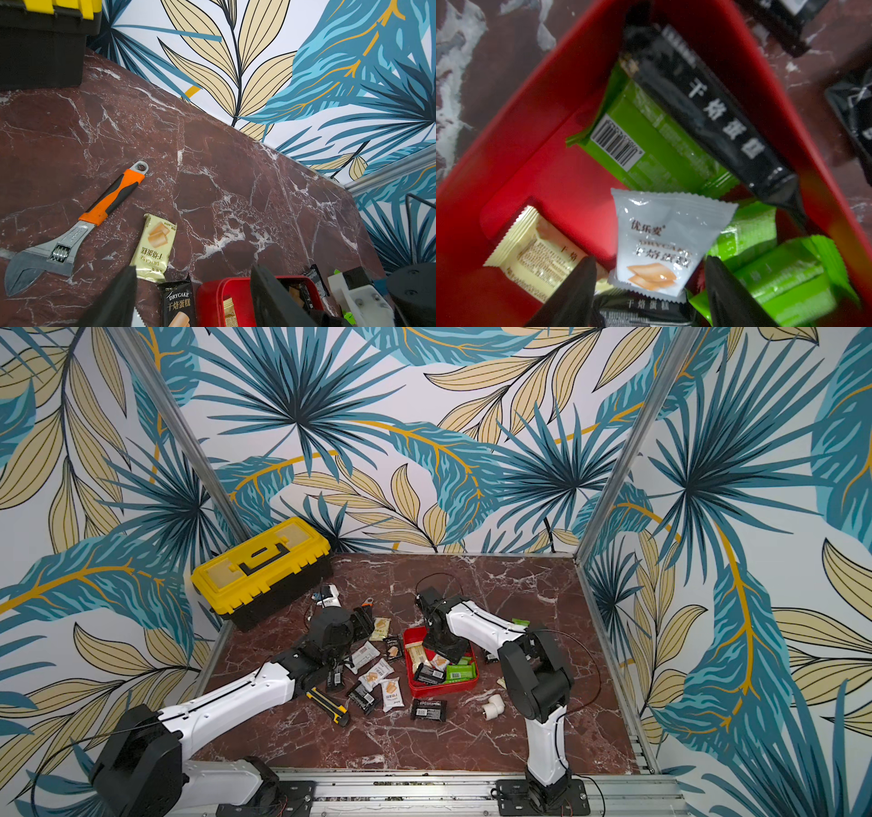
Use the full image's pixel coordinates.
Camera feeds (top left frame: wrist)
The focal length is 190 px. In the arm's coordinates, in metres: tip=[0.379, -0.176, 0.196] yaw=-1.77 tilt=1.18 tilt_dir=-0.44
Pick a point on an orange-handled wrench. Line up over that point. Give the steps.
Orange-handled wrench: pixel (73, 233)
Spot straight below the gripper: (111, 298)
Gap right in the image: about -0.059 m
Gap up in the image: about 0.058 m
Image right, in the arm's axes = (cos(yaw), sin(yaw)) = (cos(-1.77), sin(-1.77)) = (-0.198, -0.980)
Image up, in the arm's axes = (-sin(yaw), cos(yaw)) = (0.980, -0.198)
Move = gap right * image right + gap up * image up = -0.059 * (-0.198, -0.980) + 0.058 * (0.980, -0.198) = (0.069, 0.046) m
New position = tip + move = (0.379, -0.176) + (0.069, 0.046) = (0.448, -0.130) m
Length of the move = sqrt(0.069^2 + 0.046^2) = 0.083 m
Lined up already (within 0.02 m)? 0.083 >= 0.02, so no
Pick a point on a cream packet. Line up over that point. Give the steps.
Cream packet: pixel (157, 248)
Spot straight below the gripper: (111, 298)
Gap right in the image: about 0.042 m
Gap up in the image: about 0.052 m
Image right, in the arm's axes = (cos(yaw), sin(yaw)) = (cos(-1.77), sin(-1.77)) = (-0.198, -0.980)
Image up, in the arm's axes = (-sin(yaw), cos(yaw)) = (0.980, -0.198)
Move = gap right * image right + gap up * image up = 0.042 * (-0.198, -0.980) + 0.052 * (0.980, -0.198) = (0.043, -0.051) m
New position = tip + move = (0.379, -0.176) + (0.043, -0.051) = (0.422, -0.227) m
Length of the move = sqrt(0.043^2 + (-0.051)^2) = 0.067 m
Lined up already (within 0.02 m)? 0.067 >= 0.02, so no
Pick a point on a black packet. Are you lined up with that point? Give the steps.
Black packet: pixel (179, 304)
Spot straight below the gripper: (111, 298)
Gap right in the image: about 0.076 m
Gap up in the image: about -0.005 m
Image right, in the arm's axes = (cos(yaw), sin(yaw)) = (cos(-1.77), sin(-1.77)) = (-0.198, -0.980)
Image up, in the arm's axes = (-sin(yaw), cos(yaw)) = (0.980, -0.198)
Move = gap right * image right + gap up * image up = 0.076 * (-0.198, -0.980) + (-0.005) * (0.980, -0.198) = (-0.020, -0.073) m
New position = tip + move = (0.379, -0.176) + (-0.020, -0.073) = (0.359, -0.249) m
Length of the move = sqrt((-0.020)^2 + (-0.073)^2) = 0.076 m
Lined up (within 0.02 m)? 0.076 >= 0.02, so no
